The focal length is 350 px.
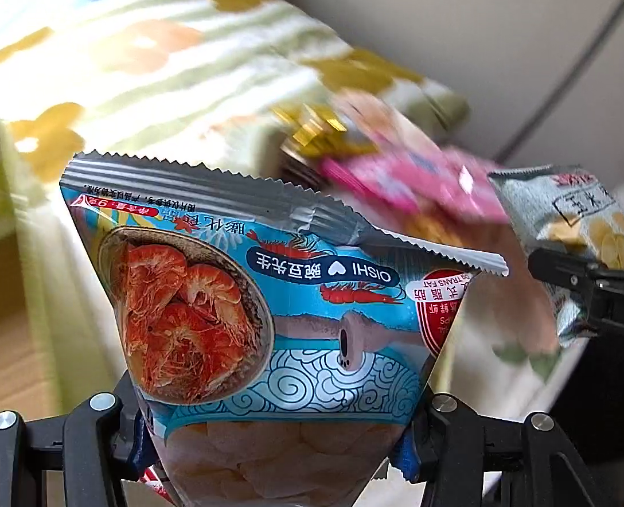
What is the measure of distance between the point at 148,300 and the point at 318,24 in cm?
103.7

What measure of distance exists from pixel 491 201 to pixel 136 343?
288mm

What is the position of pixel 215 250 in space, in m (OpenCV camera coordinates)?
(-0.018, 0.000, 0.064)

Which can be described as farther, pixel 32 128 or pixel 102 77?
pixel 102 77

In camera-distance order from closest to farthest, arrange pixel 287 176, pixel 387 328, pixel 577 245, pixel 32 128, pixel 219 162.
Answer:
pixel 387 328, pixel 577 245, pixel 219 162, pixel 287 176, pixel 32 128

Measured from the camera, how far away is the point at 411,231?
30.4 centimetres

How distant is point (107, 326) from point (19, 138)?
59.9cm

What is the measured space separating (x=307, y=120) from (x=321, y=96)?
1.099ft

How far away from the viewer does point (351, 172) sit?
323 mm

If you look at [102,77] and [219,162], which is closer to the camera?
[219,162]

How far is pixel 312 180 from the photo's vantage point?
340 millimetres

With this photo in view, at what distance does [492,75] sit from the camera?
0.678 m

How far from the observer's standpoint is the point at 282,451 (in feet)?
0.235

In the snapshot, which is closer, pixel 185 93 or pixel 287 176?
pixel 287 176

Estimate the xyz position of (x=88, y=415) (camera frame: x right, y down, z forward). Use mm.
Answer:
(-52, 39, 65)

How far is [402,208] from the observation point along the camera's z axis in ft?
0.997

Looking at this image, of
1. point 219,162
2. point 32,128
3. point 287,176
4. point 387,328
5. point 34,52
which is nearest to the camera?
point 387,328

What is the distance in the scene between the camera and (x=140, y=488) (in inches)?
7.80

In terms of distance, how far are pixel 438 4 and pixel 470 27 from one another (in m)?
0.104

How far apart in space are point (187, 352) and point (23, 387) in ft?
0.888

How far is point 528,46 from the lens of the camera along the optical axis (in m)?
0.557

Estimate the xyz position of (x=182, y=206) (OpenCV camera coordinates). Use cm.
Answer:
(-2.4, -0.9, 6.2)

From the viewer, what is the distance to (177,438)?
0.067m
